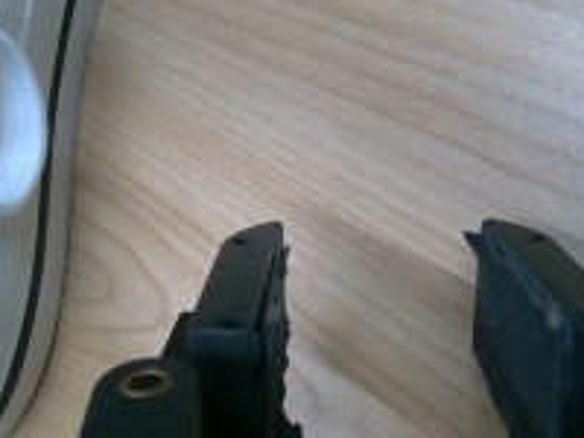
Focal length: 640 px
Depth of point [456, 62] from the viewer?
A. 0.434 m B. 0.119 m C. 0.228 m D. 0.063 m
B. 0.119 m
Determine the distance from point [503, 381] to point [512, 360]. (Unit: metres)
0.005 m
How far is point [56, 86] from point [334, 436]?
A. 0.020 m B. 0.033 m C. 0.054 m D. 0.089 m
D. 0.089 m
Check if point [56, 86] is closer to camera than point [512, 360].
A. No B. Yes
A. No
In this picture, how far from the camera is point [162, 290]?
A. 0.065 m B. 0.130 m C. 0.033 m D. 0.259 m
B. 0.130 m
